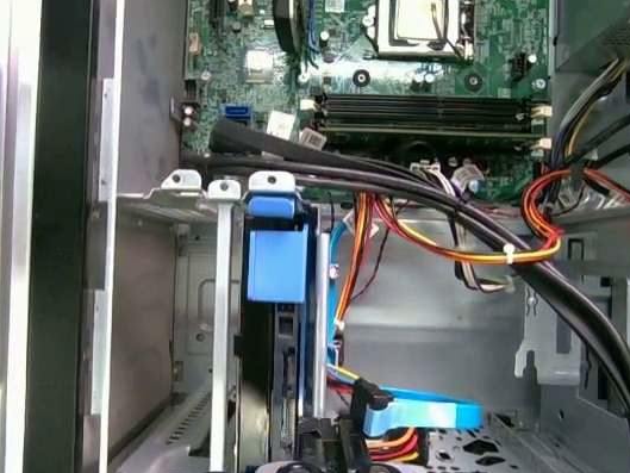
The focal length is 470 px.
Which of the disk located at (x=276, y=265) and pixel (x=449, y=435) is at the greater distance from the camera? pixel (x=449, y=435)
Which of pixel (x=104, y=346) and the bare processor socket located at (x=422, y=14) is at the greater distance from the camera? the bare processor socket located at (x=422, y=14)
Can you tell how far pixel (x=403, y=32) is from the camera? 12.4 inches
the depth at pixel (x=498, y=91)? 12.6 inches
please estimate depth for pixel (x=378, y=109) 12.3 inches
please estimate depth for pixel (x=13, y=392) 13.0 inches
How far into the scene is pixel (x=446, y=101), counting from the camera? 12.3 inches
